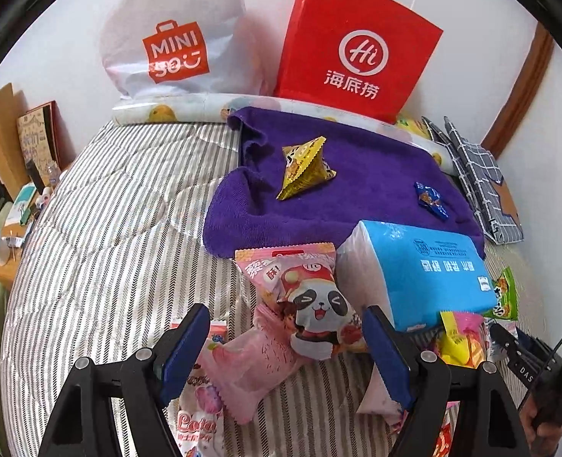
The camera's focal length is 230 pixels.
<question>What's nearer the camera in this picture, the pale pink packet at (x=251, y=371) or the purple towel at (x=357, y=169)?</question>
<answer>the pale pink packet</answer>
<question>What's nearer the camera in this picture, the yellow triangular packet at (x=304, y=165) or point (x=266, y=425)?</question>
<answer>point (x=266, y=425)</answer>
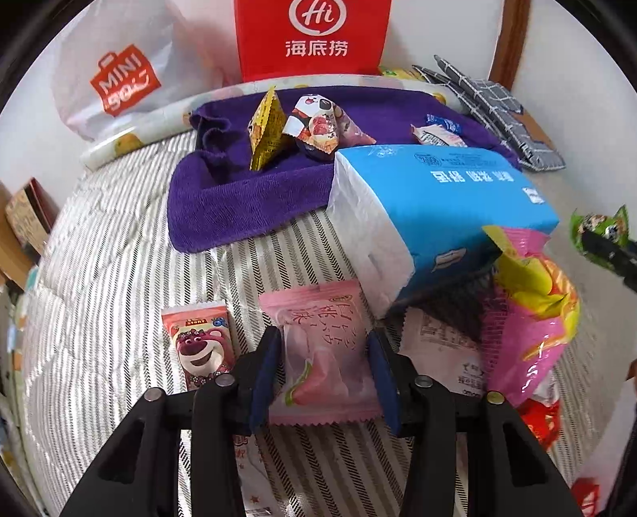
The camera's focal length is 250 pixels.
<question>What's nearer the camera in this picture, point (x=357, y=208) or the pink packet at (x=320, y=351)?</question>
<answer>the pink packet at (x=320, y=351)</answer>
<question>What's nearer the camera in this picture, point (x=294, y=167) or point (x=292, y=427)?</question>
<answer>point (x=292, y=427)</answer>
